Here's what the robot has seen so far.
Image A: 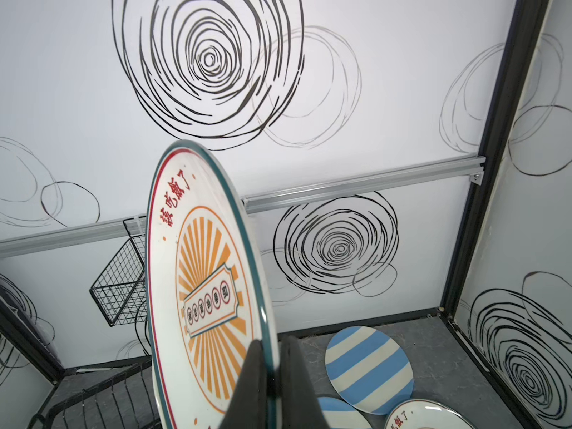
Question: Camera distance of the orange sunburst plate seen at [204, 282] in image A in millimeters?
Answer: 158

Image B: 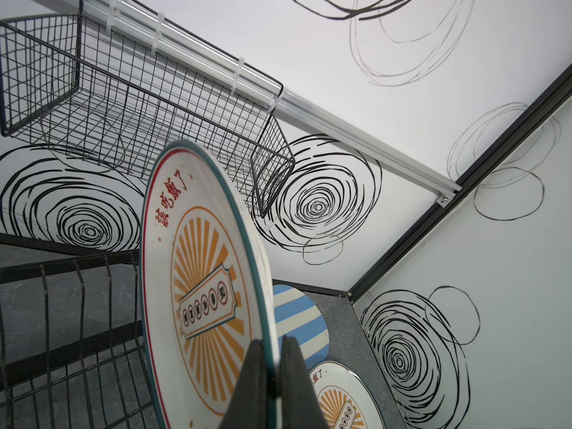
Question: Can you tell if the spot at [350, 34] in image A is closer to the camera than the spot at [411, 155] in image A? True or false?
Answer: True

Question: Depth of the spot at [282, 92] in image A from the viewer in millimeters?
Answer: 454

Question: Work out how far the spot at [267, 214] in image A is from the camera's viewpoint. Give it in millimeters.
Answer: 575

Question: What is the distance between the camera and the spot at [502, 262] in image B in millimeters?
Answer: 536

